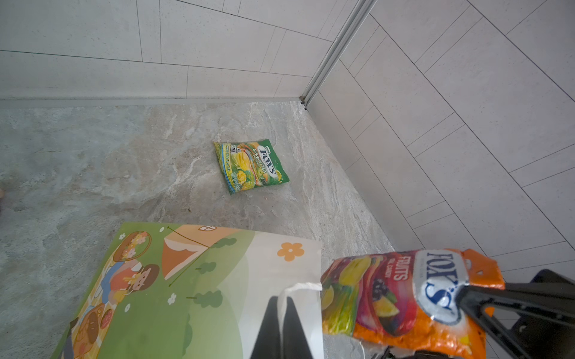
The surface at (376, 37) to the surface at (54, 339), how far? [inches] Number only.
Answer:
33.7
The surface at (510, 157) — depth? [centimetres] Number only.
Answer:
43.2
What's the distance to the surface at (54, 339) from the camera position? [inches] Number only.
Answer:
10.0
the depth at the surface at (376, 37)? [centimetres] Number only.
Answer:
56.0
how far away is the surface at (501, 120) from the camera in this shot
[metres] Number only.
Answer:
0.429
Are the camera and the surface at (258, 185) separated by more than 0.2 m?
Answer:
yes
